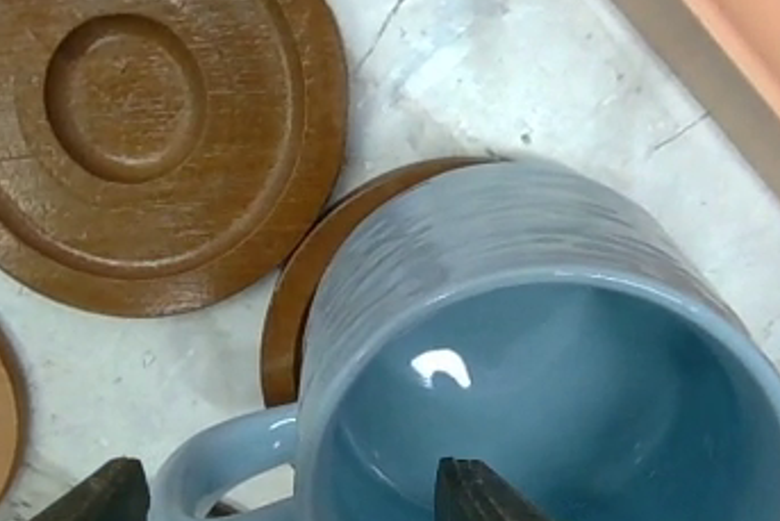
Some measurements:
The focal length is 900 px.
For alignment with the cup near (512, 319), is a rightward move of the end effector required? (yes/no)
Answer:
yes
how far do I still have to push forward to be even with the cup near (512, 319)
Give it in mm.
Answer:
75 millimeters more.
